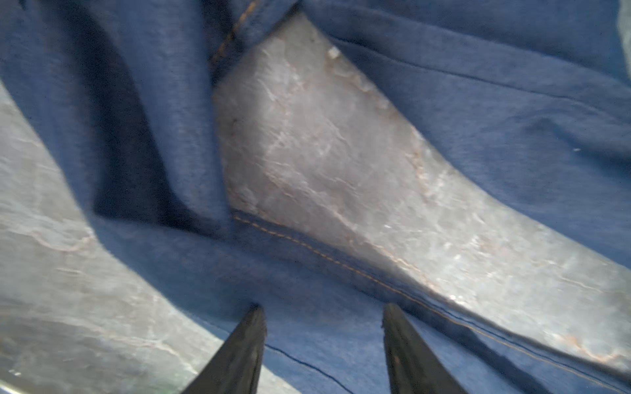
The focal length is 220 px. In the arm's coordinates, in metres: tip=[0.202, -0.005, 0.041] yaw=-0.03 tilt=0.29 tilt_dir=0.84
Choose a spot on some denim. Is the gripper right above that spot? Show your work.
Denim: pixel (504, 77)
Spot straight below the gripper: (303, 272)
Error right in the image: about 0.093 m
Error up in the image: about 0.097 m
Image right, in the arm's axes = (cos(yaw), sin(yaw)) = (cos(-0.03), sin(-0.03)) = (1.000, -0.030)
Image up, in the arm's axes = (-sin(yaw), cos(yaw)) = (0.030, 1.000)
Move = error right * image right + error up * image up = 0.093 * (1.000, -0.030) + 0.097 * (0.030, 1.000) = (0.096, 0.094) m
New position = tip + move = (0.202, -0.005) + (0.096, 0.094) = (0.298, 0.089) m
Distance to move = sqrt(0.096^2 + 0.094^2) = 0.134 m
Lined up (within 0.02 m)? 0.134 >= 0.02, so no
